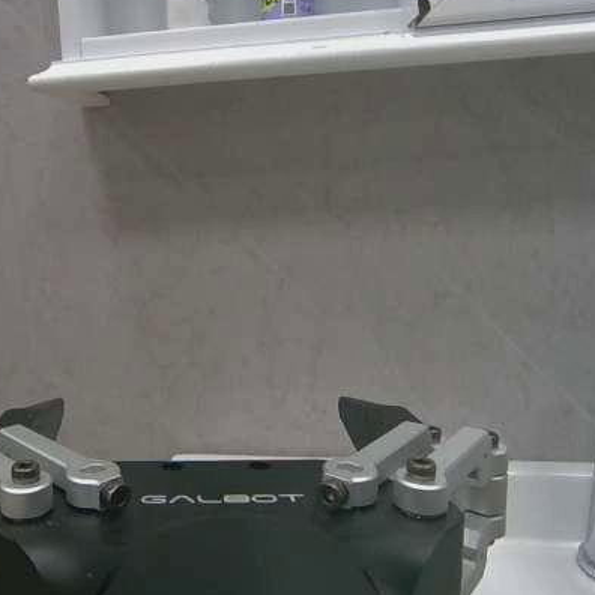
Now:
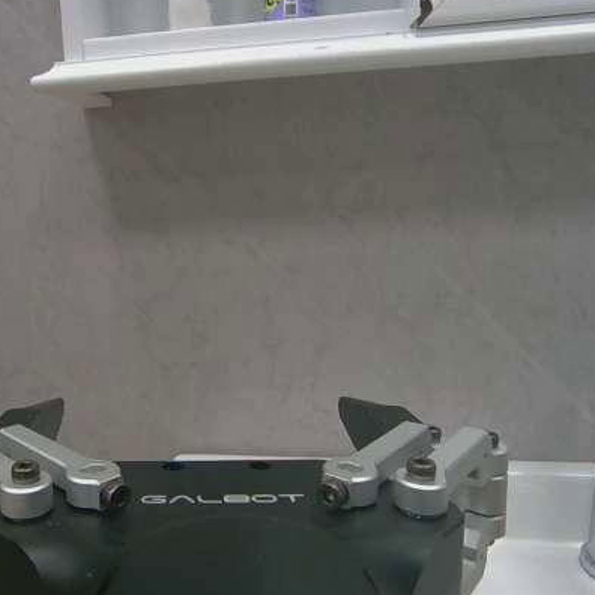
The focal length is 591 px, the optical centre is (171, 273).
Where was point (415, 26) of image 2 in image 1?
[413, 25]
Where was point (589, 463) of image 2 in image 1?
[588, 463]
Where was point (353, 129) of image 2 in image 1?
[352, 129]
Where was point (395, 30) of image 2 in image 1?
[393, 30]
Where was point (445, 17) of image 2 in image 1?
[443, 16]
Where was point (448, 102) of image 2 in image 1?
[447, 102]
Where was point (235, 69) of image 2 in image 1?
[233, 69]
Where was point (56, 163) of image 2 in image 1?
[54, 162]
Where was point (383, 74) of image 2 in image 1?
[382, 74]
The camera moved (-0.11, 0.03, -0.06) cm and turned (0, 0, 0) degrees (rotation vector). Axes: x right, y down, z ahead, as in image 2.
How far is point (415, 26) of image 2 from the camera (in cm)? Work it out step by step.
In image 1: (413, 25)
Lens distortion: small
With the camera's turn undone = (413, 25) rotated by (0, 0, 0) degrees = (413, 25)
Shift in x = 413 - 415 = -2 px, too small to triangulate
Depth by eye ≈ 42.0 cm
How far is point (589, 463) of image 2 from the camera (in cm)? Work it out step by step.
In image 1: (588, 463)
Lens distortion: too large to triangulate
Depth by eye ≈ 54.9 cm
